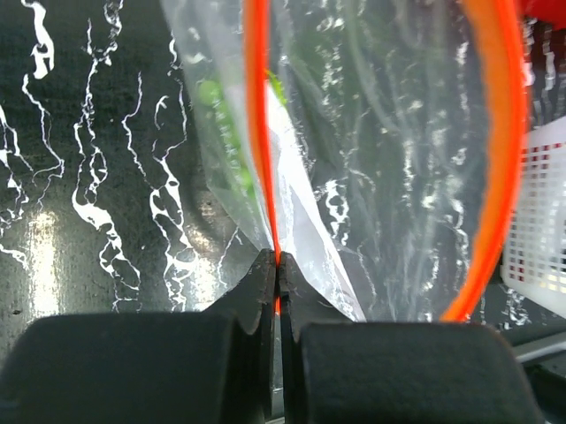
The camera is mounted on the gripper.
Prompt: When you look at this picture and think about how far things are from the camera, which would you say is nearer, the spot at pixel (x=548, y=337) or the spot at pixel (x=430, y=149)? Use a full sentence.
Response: Of the spot at pixel (x=548, y=337) and the spot at pixel (x=430, y=149), the camera is closer to the spot at pixel (x=430, y=149).

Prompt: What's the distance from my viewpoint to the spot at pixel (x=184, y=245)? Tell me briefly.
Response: The depth of the spot at pixel (x=184, y=245) is 290 millimeters.

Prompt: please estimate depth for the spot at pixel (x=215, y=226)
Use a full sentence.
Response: The spot at pixel (x=215, y=226) is at a depth of 300 millimeters.

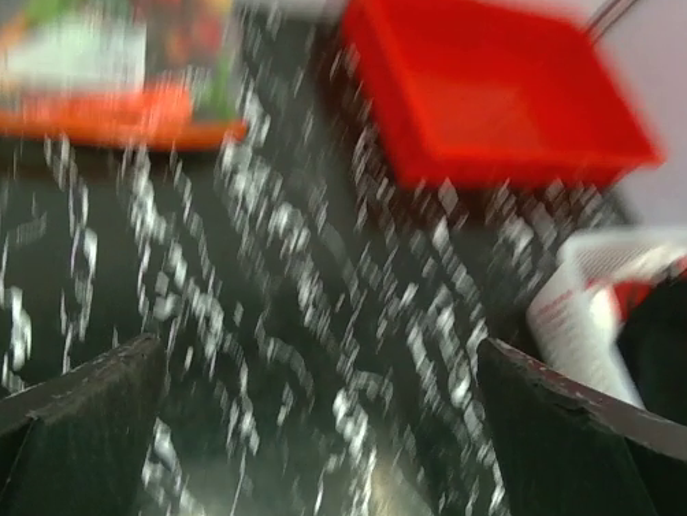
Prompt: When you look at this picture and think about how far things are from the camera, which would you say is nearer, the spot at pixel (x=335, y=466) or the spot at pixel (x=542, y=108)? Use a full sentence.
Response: Of the spot at pixel (x=335, y=466) and the spot at pixel (x=542, y=108), the camera is closer to the spot at pixel (x=335, y=466).

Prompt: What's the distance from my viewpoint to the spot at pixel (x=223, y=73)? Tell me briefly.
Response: The depth of the spot at pixel (x=223, y=73) is 511 millimeters.

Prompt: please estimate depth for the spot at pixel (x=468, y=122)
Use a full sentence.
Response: The spot at pixel (x=468, y=122) is at a depth of 739 millimeters.

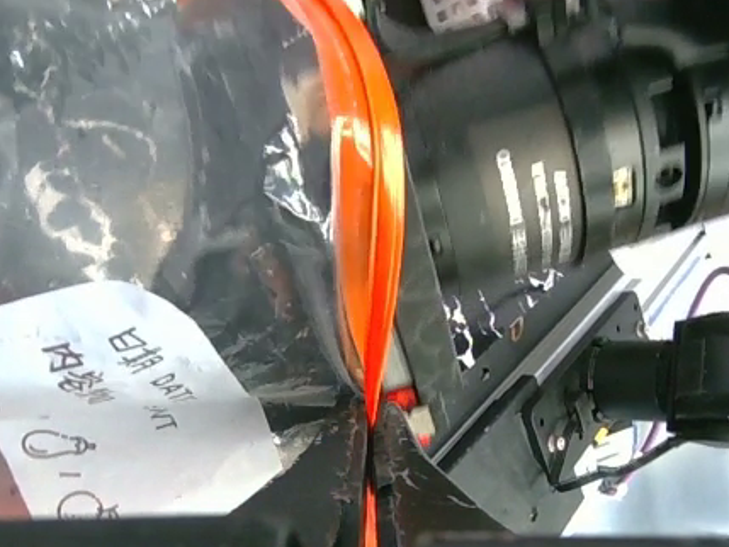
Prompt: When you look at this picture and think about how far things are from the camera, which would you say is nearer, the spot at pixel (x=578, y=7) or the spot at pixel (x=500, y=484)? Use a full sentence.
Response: Of the spot at pixel (x=578, y=7) and the spot at pixel (x=500, y=484), the camera is closer to the spot at pixel (x=578, y=7).

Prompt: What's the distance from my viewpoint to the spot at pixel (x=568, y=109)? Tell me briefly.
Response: The depth of the spot at pixel (x=568, y=109) is 128 millimeters.

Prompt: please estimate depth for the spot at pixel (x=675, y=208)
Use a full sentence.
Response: The spot at pixel (x=675, y=208) is at a depth of 142 millimeters.

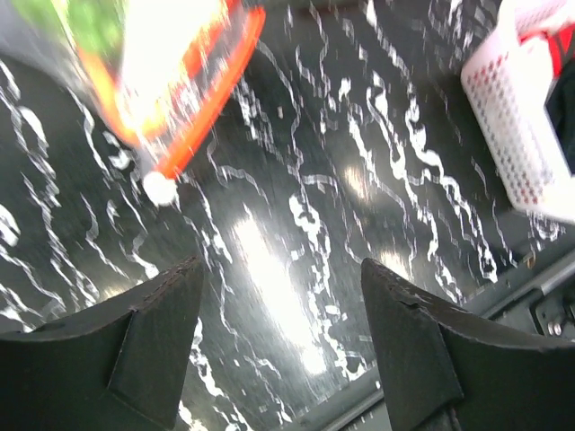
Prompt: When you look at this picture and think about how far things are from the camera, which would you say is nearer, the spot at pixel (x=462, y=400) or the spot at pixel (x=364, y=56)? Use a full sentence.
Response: Of the spot at pixel (x=462, y=400) and the spot at pixel (x=364, y=56), the camera is closer to the spot at pixel (x=462, y=400).

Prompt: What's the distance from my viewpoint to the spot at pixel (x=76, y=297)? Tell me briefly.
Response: The depth of the spot at pixel (x=76, y=297) is 308 millimeters.

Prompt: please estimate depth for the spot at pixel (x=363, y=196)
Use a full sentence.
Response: The spot at pixel (x=363, y=196) is at a depth of 390 millimeters.

